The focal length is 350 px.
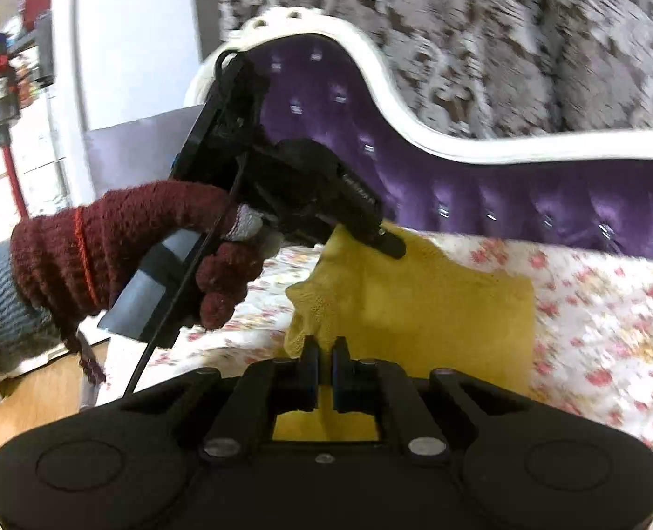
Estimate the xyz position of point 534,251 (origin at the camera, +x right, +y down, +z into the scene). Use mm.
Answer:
(276, -18, 402)

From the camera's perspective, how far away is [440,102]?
0.56 metres

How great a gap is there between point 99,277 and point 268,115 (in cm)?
64.9

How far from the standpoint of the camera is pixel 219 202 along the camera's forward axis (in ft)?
0.56

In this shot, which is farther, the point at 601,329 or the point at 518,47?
the point at 518,47

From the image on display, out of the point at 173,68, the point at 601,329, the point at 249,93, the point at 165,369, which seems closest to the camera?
the point at 249,93

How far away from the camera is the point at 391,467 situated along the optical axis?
2.05 inches

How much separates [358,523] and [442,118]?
65.3 cm

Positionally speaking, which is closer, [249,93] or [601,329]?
[249,93]

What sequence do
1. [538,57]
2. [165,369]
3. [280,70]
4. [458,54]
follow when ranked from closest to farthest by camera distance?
[165,369]
[538,57]
[458,54]
[280,70]

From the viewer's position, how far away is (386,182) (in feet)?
2.12

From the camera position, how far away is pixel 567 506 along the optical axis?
0.109 feet

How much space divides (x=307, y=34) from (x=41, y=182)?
98.9 cm

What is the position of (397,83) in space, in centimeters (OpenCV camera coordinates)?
(14.0, -35.7, 61.0)

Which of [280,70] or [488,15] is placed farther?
[280,70]

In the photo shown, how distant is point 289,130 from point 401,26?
12.77 inches

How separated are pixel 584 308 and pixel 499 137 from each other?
1.156 ft

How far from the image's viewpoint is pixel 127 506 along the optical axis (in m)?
0.04

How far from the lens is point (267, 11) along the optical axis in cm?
70.2

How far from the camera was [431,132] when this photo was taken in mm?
596

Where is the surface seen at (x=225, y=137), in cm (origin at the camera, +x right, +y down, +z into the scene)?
(-5.1, -6.5, 16.4)

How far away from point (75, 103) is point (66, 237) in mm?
795

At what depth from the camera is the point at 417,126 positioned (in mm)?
610
